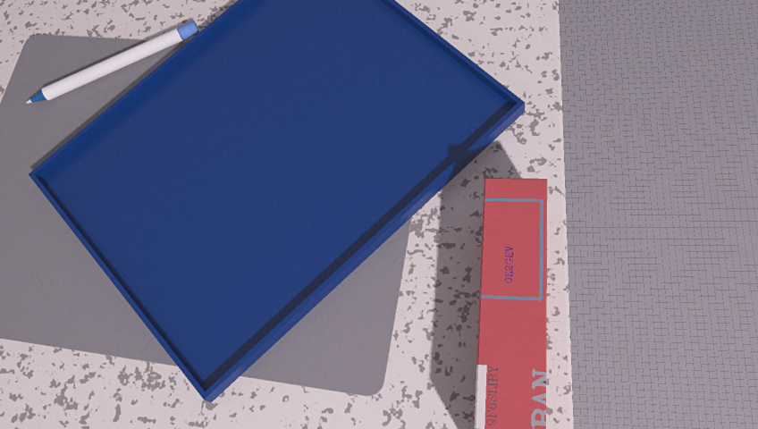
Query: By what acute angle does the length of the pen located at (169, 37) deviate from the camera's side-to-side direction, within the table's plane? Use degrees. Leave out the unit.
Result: 22
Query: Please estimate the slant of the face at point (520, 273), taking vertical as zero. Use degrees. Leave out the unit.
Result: 90
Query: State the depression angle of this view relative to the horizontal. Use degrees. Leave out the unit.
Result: 66
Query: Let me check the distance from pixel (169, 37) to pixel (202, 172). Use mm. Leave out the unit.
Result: 99
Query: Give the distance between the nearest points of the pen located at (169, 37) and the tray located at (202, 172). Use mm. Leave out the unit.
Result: 7
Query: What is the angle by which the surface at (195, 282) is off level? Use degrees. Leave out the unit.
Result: 0
